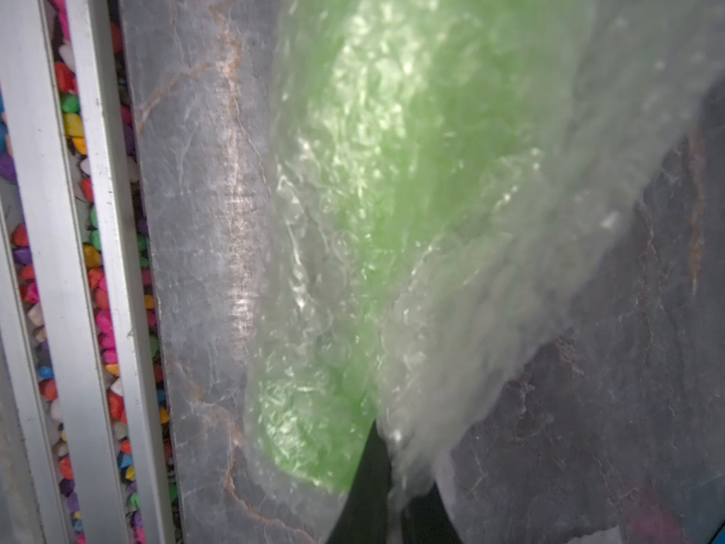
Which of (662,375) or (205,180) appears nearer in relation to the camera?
(205,180)

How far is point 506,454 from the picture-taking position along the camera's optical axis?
183 millimetres

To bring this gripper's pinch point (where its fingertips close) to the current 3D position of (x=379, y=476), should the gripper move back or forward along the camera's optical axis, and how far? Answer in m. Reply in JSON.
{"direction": "back", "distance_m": 0.025}

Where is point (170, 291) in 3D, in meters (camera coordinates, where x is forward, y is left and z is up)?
(0.157, 0.092, -0.008)

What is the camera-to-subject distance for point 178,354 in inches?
6.43

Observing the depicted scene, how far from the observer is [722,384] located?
0.181 metres

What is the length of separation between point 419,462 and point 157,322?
0.145 meters

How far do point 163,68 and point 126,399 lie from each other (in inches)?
5.92

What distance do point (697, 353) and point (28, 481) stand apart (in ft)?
1.273

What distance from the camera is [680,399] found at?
181 mm

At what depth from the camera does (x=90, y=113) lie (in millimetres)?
143

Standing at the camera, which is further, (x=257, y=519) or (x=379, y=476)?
(x=257, y=519)

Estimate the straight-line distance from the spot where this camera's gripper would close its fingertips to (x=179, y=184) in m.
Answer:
0.137

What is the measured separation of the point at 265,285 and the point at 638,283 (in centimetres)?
20.9

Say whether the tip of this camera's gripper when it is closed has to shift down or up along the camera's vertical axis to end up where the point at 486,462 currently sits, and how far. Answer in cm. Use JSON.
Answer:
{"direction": "down", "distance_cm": 6.0}

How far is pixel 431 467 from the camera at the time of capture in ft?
0.247

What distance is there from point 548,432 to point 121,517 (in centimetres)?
24.9

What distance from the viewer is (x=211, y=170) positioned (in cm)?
14.7

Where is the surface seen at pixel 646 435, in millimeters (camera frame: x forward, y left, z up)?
(185, -186, -99)

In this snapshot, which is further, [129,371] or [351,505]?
[129,371]

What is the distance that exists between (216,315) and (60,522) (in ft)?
0.462

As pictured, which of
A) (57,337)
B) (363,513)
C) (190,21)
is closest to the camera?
(363,513)

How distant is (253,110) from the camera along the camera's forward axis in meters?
0.142

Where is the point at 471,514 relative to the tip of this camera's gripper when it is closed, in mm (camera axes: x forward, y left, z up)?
(94, -60, -94)

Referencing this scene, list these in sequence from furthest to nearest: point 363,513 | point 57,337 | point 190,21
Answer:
point 57,337, point 190,21, point 363,513

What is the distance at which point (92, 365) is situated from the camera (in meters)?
0.167

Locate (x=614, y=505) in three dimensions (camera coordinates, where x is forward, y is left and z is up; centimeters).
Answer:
(19.4, -17.0, -14.7)
